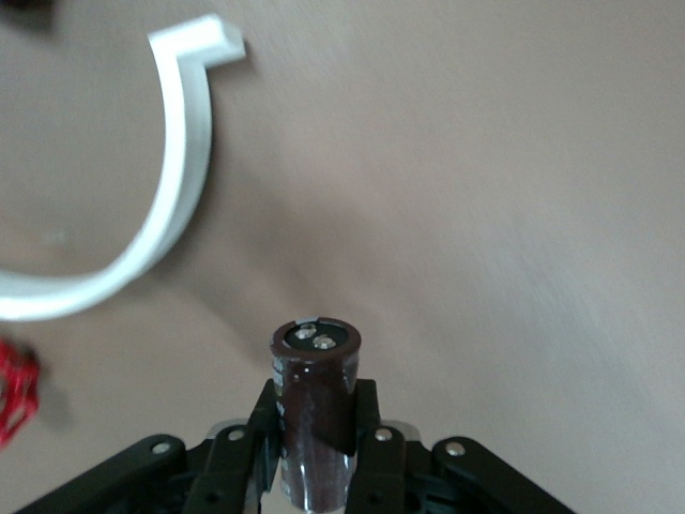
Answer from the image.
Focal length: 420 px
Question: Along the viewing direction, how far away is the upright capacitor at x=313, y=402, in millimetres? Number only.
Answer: 130

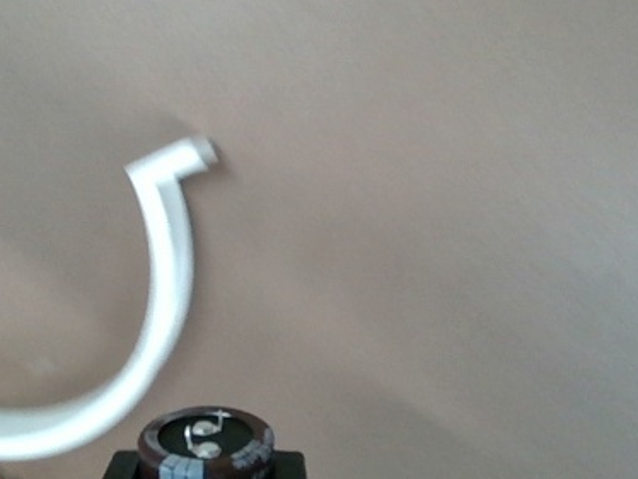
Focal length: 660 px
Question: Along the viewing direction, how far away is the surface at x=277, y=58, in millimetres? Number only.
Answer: 239

